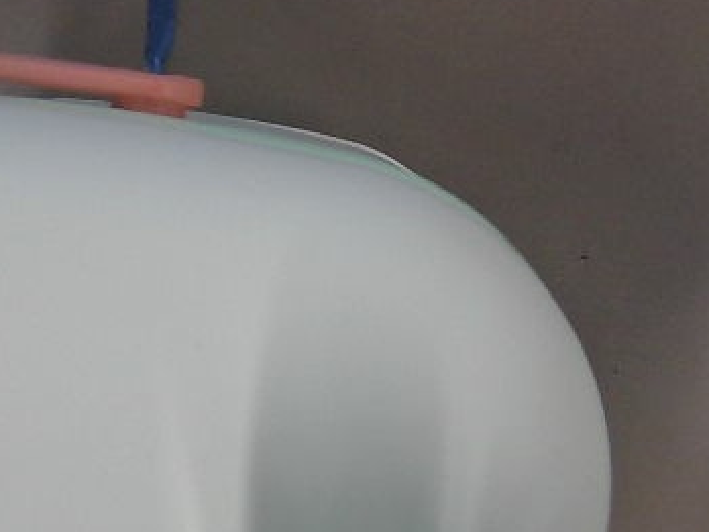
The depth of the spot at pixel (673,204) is 12.8 inches.
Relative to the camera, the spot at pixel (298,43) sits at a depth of 12.4 inches.
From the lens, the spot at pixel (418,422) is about 6.5 inches away.
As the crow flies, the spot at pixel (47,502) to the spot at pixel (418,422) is 2.7 inches.
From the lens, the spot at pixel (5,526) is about 6.6 inches away.
